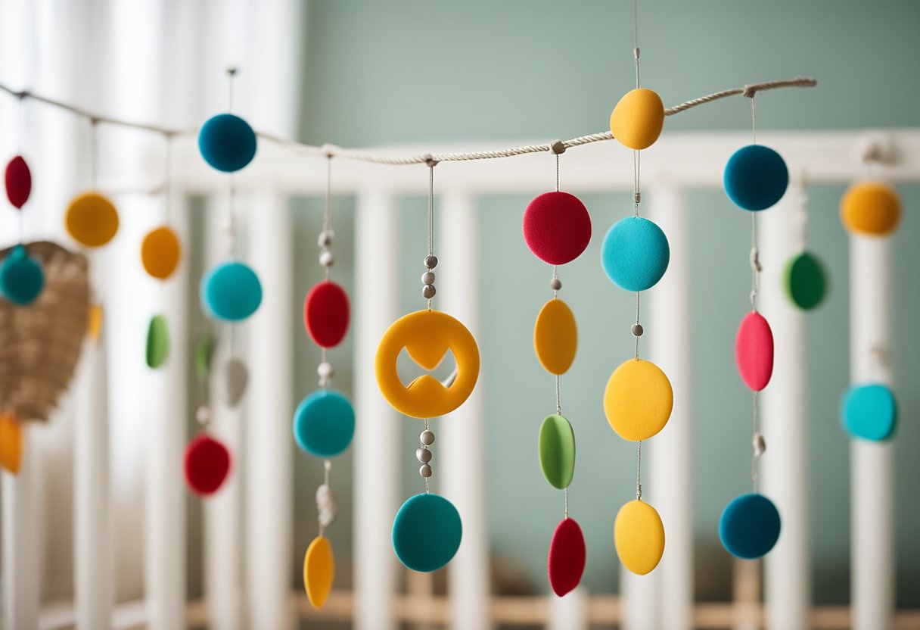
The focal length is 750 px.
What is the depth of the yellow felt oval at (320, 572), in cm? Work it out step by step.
Edges: (318, 535), (318, 609)
Physical size ≈ 5.7 cm
Apparent size = 609 − 535 = 74 px
Depth = focal length × physical size / apparent size = 750 × 5.7 / 74 = 57.8 cm
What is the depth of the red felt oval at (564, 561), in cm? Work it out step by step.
Edges: (565, 517), (565, 595)
Physical size ≈ 5.2 cm
Apparent size = 595 − 517 = 78 px
Depth = focal length × physical size / apparent size = 750 × 5.2 / 78 = 50.0 cm
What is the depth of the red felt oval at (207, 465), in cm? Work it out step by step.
Edges: (205, 433), (205, 496)
Physical size ≈ 5.7 cm
Apparent size = 496 − 433 = 63 px
Depth = focal length × physical size / apparent size = 750 × 5.7 / 63 = 67.9 cm
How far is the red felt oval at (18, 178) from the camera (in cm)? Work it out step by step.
Edges: (18, 154), (18, 209)
Physical size ≈ 4.2 cm
Apparent size = 209 − 154 = 55 px
Depth = focal length × physical size / apparent size = 750 × 4.2 / 55 = 57.3 cm
